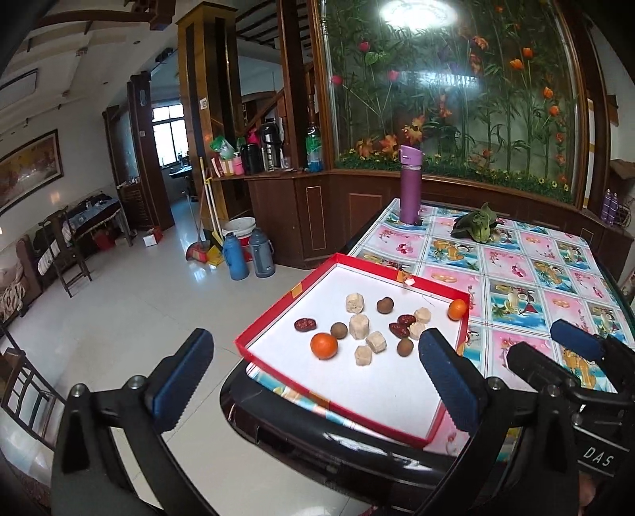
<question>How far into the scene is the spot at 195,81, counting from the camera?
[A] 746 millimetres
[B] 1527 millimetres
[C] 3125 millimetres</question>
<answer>B</answer>
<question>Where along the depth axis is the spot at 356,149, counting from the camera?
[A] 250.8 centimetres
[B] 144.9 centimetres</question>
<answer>B</answer>
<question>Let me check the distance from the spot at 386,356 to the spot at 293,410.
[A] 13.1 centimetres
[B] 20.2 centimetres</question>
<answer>A</answer>
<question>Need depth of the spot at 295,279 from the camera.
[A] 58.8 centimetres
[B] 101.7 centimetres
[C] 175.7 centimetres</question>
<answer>C</answer>
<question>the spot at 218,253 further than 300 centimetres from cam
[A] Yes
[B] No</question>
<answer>B</answer>
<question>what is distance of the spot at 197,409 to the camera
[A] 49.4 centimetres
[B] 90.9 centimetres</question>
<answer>B</answer>
